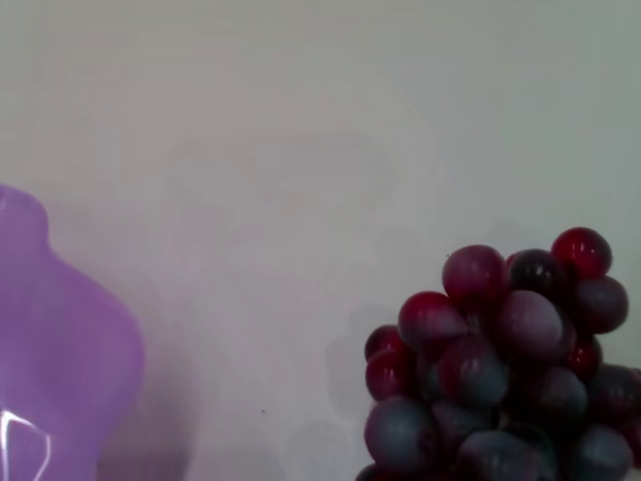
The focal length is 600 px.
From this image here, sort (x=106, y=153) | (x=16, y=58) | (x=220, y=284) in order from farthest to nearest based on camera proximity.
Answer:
(x=16, y=58) > (x=106, y=153) > (x=220, y=284)

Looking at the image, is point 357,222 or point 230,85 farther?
point 230,85

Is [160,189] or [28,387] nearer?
[28,387]

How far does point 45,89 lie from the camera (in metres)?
0.34

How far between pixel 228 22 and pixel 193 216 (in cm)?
14.3

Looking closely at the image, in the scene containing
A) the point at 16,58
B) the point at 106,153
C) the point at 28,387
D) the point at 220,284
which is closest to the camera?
the point at 28,387

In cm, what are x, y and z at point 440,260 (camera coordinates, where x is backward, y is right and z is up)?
(-25.9, 4.8, -0.8)

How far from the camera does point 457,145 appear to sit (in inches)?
11.62

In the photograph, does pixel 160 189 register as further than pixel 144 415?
Yes

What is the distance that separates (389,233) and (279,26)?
16.0 centimetres

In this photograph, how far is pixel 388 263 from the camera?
259 mm

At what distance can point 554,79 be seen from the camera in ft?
1.04

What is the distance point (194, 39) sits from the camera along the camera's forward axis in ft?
1.16

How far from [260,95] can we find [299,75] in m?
0.03

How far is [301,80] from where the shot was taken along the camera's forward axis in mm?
329

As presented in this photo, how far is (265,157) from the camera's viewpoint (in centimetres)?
29.9

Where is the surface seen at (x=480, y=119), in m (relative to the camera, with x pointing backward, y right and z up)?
(-0.304, 0.076, 0.061)

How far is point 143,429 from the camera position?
22.4cm

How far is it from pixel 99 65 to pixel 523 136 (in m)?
0.23

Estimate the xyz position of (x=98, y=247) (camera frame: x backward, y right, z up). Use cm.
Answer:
(-27.4, -10.3, -0.2)

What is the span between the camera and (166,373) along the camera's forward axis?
236 mm

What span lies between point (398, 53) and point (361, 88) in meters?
0.03

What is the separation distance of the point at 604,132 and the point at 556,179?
39 mm
